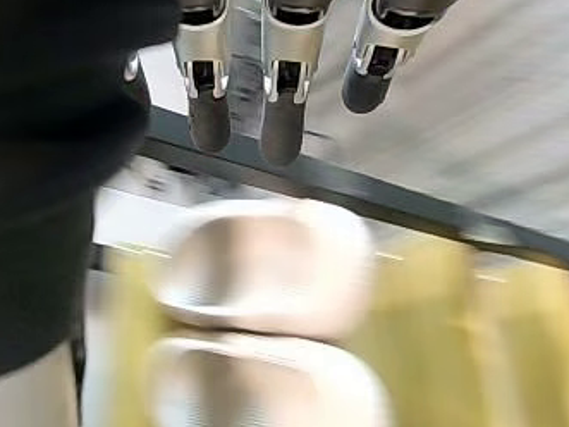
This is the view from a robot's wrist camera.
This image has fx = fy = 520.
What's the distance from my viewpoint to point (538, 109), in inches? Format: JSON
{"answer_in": 30.6}

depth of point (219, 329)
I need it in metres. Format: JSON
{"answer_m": 0.424}

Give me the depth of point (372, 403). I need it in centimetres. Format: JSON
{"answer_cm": 32.3}

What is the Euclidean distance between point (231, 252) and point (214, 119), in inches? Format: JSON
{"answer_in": 11.4}

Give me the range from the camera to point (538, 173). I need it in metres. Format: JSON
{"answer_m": 0.765}

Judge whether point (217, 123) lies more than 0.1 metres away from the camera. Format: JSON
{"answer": true}

